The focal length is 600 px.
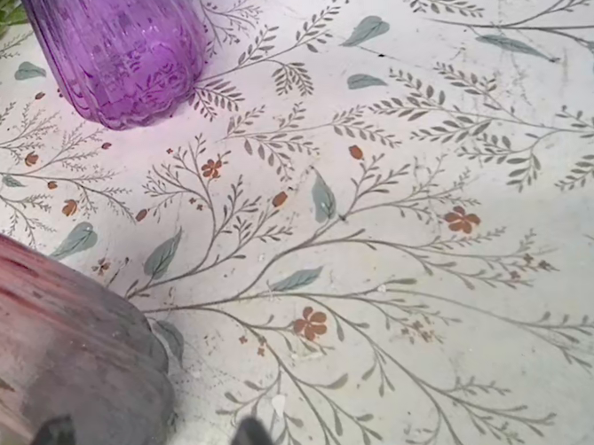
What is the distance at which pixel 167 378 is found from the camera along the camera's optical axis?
300 mm

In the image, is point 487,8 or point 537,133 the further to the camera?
point 487,8

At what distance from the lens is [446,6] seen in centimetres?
39.4

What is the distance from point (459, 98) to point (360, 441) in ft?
0.595

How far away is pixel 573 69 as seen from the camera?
0.361 meters

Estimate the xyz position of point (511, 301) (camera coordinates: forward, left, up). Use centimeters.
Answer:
(31.3, -9.2, -3.0)

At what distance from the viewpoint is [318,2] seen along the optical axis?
41.4cm

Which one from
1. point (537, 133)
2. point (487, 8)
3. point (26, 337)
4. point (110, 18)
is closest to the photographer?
point (26, 337)

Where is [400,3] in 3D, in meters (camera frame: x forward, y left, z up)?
(0.401, -0.065, 0.135)

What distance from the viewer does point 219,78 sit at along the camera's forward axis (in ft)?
1.310

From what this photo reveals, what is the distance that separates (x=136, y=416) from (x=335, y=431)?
9.0 centimetres

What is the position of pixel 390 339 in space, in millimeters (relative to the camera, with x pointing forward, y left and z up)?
(312, -39, -48)

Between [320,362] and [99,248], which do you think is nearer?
[320,362]

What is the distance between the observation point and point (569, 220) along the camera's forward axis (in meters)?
0.326

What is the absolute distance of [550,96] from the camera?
0.356m

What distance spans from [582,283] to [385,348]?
9.0 centimetres

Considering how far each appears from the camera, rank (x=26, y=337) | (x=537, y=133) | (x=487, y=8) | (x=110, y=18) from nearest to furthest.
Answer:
(x=26, y=337)
(x=110, y=18)
(x=537, y=133)
(x=487, y=8)

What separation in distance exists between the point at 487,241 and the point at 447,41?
4.90 inches

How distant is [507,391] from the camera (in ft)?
0.978

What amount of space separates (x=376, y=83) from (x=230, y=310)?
6.16 inches

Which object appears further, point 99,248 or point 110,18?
point 99,248

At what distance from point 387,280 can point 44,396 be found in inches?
6.99

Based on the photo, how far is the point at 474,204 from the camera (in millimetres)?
335
